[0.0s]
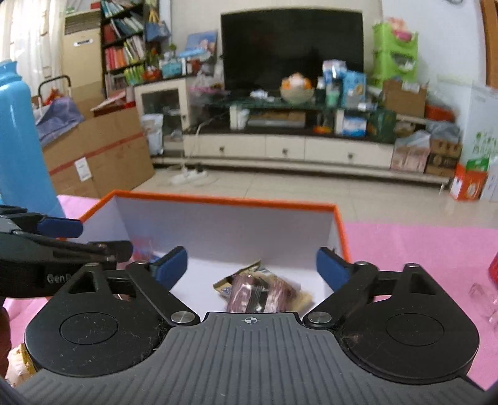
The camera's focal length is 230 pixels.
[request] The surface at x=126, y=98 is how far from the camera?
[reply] 1.50 metres
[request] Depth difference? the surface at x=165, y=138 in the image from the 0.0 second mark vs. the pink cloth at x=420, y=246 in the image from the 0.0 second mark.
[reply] 1.38 metres
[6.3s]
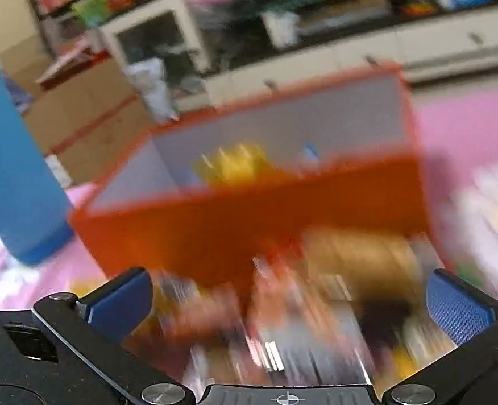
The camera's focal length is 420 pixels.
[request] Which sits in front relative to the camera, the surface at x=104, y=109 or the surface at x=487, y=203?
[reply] the surface at x=487, y=203
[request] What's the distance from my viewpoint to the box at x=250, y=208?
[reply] 0.28 metres
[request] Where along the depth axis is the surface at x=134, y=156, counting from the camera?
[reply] 0.44 metres
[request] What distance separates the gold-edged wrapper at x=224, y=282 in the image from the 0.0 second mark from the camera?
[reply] 0.24 metres
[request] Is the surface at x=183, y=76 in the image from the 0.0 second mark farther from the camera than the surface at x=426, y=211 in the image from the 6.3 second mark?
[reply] yep
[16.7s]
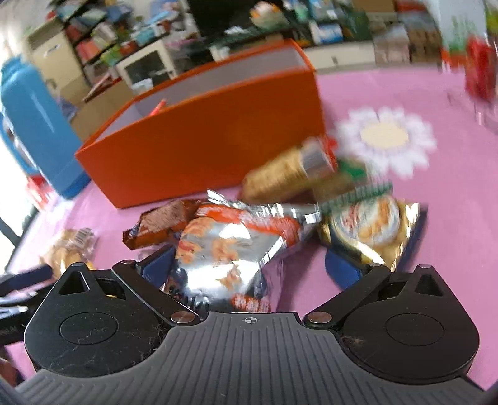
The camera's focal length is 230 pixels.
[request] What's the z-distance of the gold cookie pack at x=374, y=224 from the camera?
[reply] 0.14 metres
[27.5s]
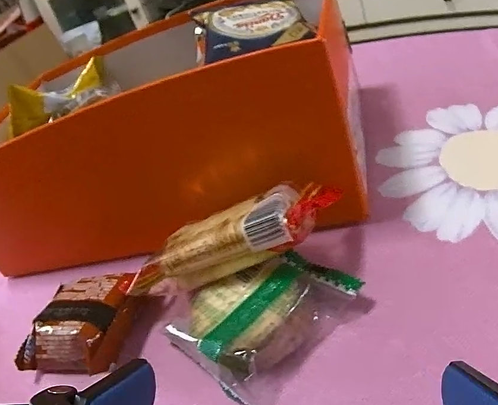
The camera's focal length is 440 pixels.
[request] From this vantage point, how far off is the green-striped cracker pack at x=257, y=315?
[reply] 0.18 metres
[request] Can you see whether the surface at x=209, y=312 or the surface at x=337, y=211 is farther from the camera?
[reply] the surface at x=337, y=211
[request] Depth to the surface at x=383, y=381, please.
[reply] 0.16 metres
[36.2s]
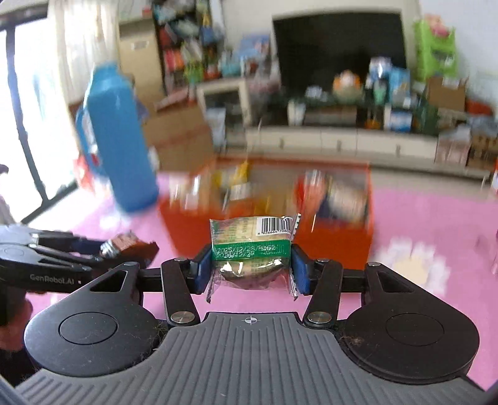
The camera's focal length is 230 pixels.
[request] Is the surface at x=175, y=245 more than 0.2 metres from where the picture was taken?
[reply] yep
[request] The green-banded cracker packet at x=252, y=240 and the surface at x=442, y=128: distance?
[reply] 1.64 metres
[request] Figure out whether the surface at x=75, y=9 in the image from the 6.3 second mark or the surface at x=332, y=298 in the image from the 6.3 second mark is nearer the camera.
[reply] the surface at x=332, y=298 in the image from the 6.3 second mark
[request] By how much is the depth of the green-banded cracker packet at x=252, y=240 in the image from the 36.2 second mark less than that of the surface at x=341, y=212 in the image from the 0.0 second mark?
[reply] 0.98 metres
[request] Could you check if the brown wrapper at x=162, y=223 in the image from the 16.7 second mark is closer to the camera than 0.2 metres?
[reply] yep
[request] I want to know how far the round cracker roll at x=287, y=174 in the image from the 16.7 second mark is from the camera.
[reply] 0.17 metres
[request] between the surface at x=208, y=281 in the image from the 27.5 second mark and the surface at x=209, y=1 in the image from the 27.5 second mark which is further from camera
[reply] the surface at x=209, y=1 in the image from the 27.5 second mark
